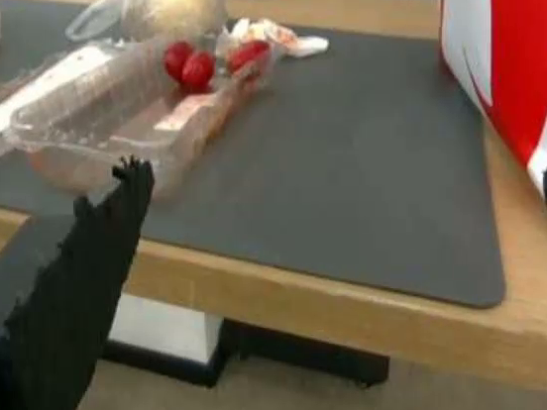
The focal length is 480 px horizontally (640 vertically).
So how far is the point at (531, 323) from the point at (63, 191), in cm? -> about 24.9 cm
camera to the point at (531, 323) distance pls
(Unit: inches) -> about 8.1 in
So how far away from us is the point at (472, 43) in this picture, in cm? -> about 29.6 cm
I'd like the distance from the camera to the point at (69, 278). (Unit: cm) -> about 9.1 cm
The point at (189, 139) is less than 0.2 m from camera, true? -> nope
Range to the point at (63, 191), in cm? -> about 28.2 cm
